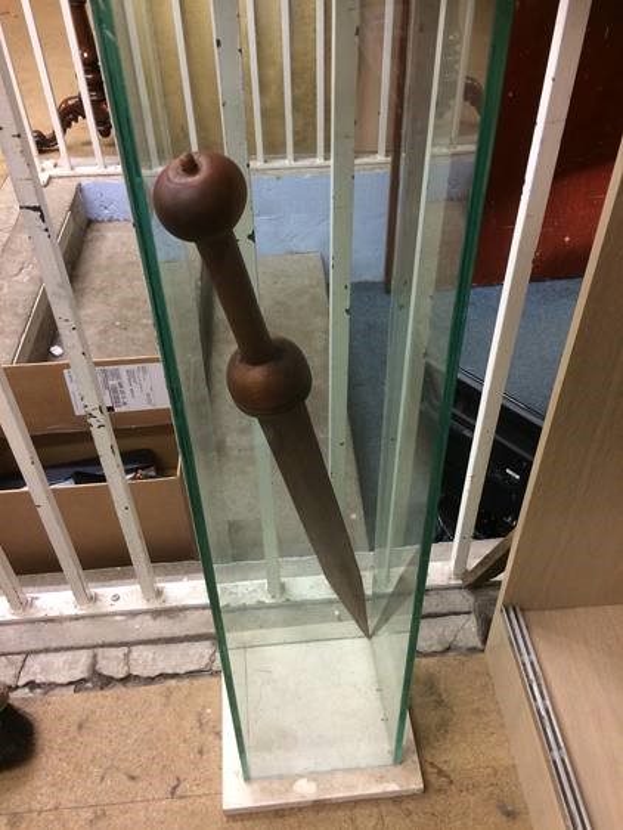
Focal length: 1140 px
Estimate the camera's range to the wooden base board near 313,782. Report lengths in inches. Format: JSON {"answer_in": 57.4}
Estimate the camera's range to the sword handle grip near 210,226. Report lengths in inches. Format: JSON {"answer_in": 36.4}
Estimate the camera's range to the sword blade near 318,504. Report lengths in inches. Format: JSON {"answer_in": 48.4}
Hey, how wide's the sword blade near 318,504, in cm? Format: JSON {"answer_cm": 4.3}
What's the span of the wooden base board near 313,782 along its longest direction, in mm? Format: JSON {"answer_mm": 253}
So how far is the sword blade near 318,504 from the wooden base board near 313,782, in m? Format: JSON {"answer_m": 0.436}
